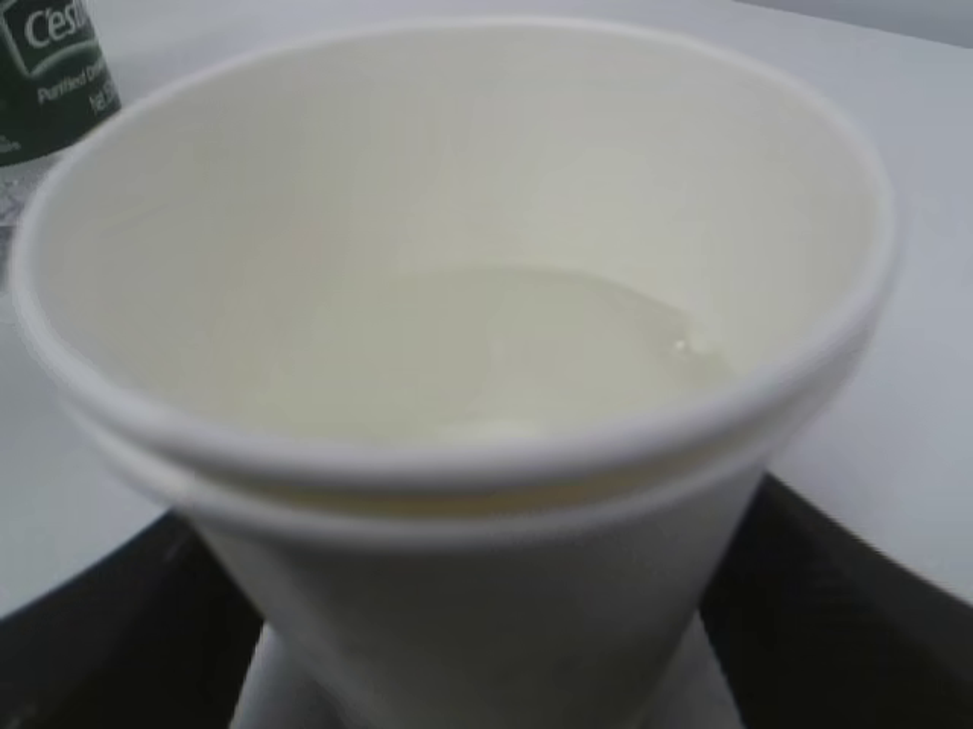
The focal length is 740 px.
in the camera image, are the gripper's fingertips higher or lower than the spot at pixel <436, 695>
In the camera image, the gripper's fingertips appear higher than the spot at pixel <436, 695>.
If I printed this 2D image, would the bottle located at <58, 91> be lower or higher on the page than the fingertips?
The bottle located at <58, 91> is higher in the 2D image.
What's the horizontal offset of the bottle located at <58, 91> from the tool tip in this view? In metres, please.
Approximately 0.116 metres left.
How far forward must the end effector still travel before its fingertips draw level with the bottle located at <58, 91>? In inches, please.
About 4.8 inches along the axis.
